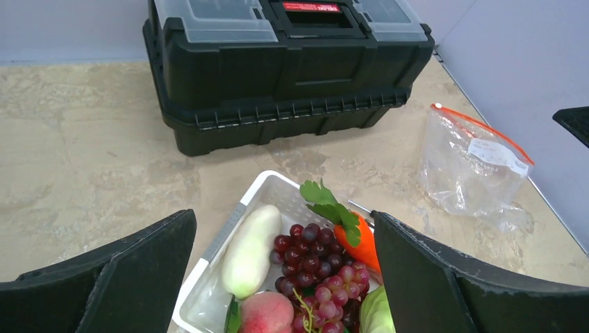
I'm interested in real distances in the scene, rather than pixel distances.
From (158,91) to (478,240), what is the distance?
0.598m

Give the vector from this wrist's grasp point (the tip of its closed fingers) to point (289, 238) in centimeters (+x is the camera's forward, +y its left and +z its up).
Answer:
(24.2, 0.4, -6.7)

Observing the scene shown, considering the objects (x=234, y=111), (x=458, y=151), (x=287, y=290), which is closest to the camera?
(x=287, y=290)

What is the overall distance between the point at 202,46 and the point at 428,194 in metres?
0.479

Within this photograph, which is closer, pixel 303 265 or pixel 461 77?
pixel 303 265

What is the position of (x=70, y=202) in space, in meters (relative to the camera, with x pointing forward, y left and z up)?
(0.391, 0.301, -0.045)

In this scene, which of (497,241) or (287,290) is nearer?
(287,290)

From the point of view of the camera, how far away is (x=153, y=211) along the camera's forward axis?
0.415 m

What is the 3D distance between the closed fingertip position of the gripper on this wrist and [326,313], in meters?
0.220

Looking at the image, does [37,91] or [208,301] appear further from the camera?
[37,91]

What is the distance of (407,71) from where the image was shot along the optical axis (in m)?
0.479

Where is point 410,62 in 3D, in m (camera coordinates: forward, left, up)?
(0.466, -0.176, 0.166)

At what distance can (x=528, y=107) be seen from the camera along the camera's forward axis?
728 millimetres

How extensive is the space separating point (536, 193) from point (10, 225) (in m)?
0.955

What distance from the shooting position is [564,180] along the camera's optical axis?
0.693m

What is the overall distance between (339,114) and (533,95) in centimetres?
56.2

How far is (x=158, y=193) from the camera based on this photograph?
16.92 inches

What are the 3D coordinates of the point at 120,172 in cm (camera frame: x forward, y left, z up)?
(42.9, 25.7, -0.7)

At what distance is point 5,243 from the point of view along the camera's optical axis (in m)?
0.350

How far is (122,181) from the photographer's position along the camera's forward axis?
424 millimetres

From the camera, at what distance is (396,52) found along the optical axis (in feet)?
1.433

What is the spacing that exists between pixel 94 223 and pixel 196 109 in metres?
0.202

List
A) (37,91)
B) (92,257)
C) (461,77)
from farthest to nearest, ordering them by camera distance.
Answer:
(461,77), (37,91), (92,257)

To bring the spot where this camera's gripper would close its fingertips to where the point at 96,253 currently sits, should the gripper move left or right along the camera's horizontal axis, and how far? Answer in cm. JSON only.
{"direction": "left", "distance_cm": 5.4}

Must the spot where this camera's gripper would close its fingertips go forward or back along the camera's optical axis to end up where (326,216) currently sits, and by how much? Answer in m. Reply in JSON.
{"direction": "forward", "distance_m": 0.188}

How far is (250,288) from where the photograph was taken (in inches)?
13.99

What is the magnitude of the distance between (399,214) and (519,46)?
0.549 meters
